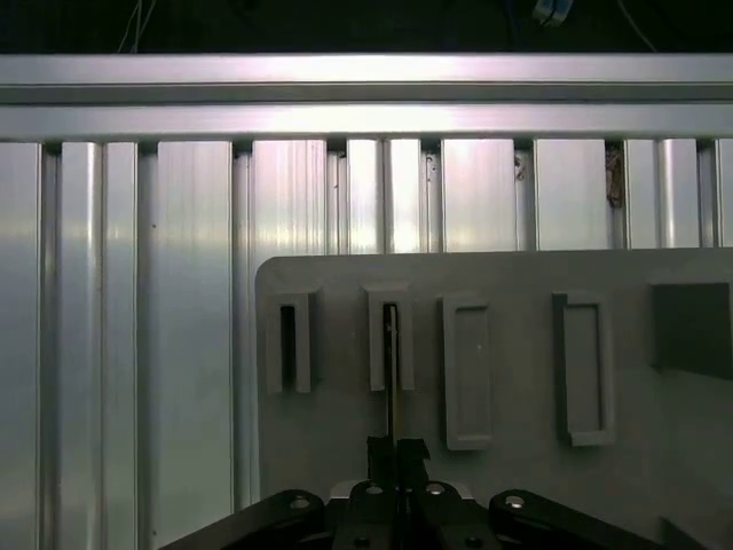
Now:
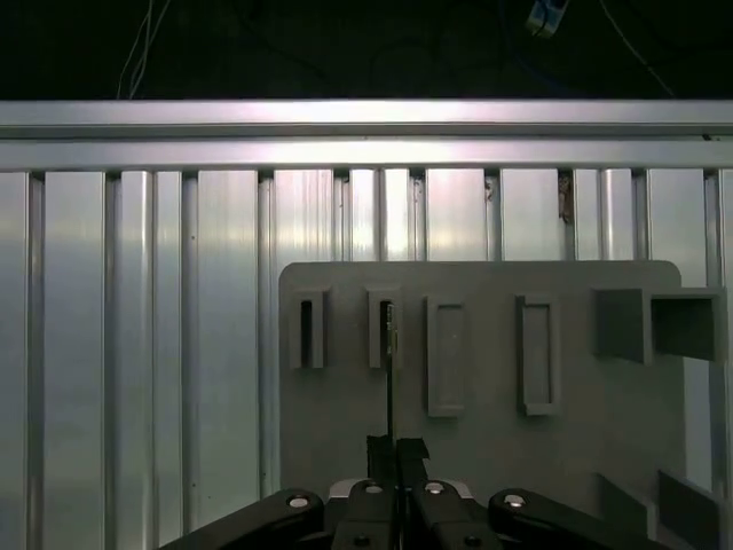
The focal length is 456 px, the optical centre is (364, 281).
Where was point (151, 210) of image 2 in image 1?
[100, 191]
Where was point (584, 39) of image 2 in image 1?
[594, 28]
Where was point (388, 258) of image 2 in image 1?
[395, 251]
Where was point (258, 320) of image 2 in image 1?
[232, 328]
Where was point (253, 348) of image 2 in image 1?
[226, 364]
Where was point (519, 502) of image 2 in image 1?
on the gripper
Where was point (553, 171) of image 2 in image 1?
[599, 142]
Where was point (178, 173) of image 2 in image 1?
[133, 145]
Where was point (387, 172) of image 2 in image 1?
[393, 143]
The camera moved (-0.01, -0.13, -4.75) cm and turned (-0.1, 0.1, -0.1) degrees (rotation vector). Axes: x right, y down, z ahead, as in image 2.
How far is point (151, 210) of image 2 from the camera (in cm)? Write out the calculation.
Same point in image 1: (100, 191)
Lens distortion: small
Without the rotation = (100, 191) rotated by (0.1, -0.1, 0.1) degrees = (99, 190)
Parallax in x = 99 − 151 = -52 px
Pixels from centre = 99 − 364 = -265 px
Depth = (focal length × move right − pixels from centre × move ahead) ÷ parallax = (456 × (-0.01) − (-265) × (-4.75)) ÷ (-52) = (-4.56 − 1258.75) ÷ (-52) = -1263.31 ÷ (-52) = 24.3 cm
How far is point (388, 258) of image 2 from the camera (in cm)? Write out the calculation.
Same point in image 1: (395, 251)
Lens distortion: small
Without the rotation = (395, 251) rotated by (0.1, -0.1, 0.1) degrees = (394, 250)
Parallax in y = 250 − 258 = -8 px, too small to triangulate
Depth ≈ 23.8 cm
